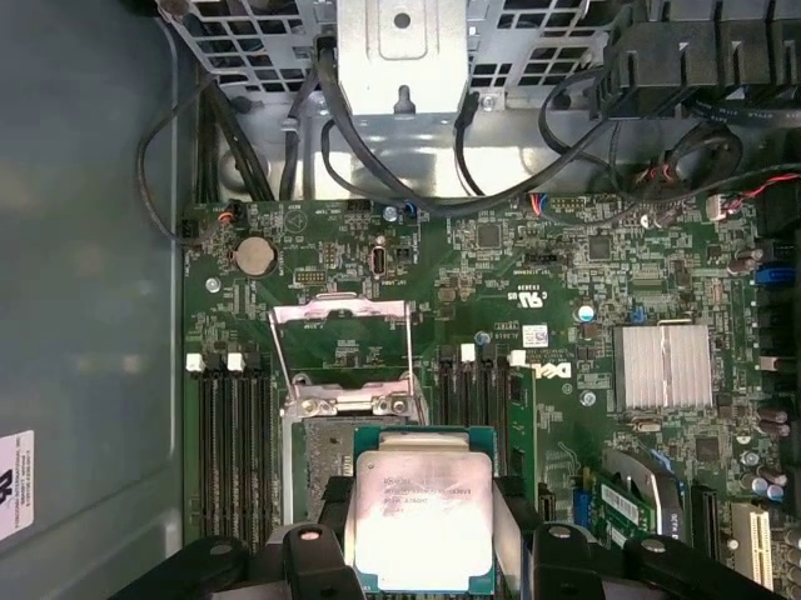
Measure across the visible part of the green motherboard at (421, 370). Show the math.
Real size ≈ 29.3 cm
Edges: (187, 376), (756, 362)
Size in pixels = sqrt((756 - 187)^2 + (376 - 362)^2) = 569 px
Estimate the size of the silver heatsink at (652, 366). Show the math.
Real size ≈ 4.6 cm
Edges: (616, 368), (710, 365)
Size in pixels = sqrt((710 - 616)^2 + (368 - 365)^2) = 94 px
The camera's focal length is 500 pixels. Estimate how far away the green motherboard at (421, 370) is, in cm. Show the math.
Depth = focal length * real size / size in pixels = 500 * 29.3 / 569 = 25.7 cm
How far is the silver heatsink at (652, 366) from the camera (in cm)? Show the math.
Depth = focal length * real size / size in pixels = 500 * 4.6 / 94 = 24.5 cm
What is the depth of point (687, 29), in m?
0.19
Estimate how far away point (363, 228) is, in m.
0.26
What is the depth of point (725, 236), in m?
0.26
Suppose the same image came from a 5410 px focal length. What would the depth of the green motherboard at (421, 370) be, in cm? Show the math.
Depth = focal length * real size / size in pixels = 5410 * 29.3 / 569 = 278.6 cm
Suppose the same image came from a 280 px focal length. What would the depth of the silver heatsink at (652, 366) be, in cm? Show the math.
Depth = focal length * real size / size in pixels = 280 * 4.6 / 94 = 13.7 cm
